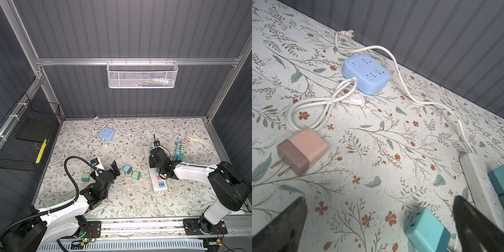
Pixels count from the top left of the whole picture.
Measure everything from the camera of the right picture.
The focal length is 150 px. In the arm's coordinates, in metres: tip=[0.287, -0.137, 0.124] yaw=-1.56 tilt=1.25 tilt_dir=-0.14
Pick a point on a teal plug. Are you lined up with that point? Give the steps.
Teal plug: at (427, 228)
Going straight down, the gripper lands at: (339, 234)
Offset right in the picture ≈ 0.106 m
Offset up in the picture ≈ 0.007 m
Picture right, in the arm's axes = (cos(yaw), sin(yaw)) = (cos(-1.56), sin(-1.56)) = (0.011, -1.000)
Picture up, in the arm's axes = (-sin(yaw), cos(yaw)) = (1.000, 0.011)
Move = offset right · picture right + offset up · picture up = 0.106 · (0.011, -1.000) + 0.007 · (1.000, 0.011) = (0.008, -0.106) m
Target = tip + move = (0.287, -0.137) + (0.008, -0.106) = (0.295, -0.243) m
Distance to move = √(0.008² + (-0.106)²) = 0.106 m
Lined up (within 0.02 m)? 0.106 ≥ 0.02, so no
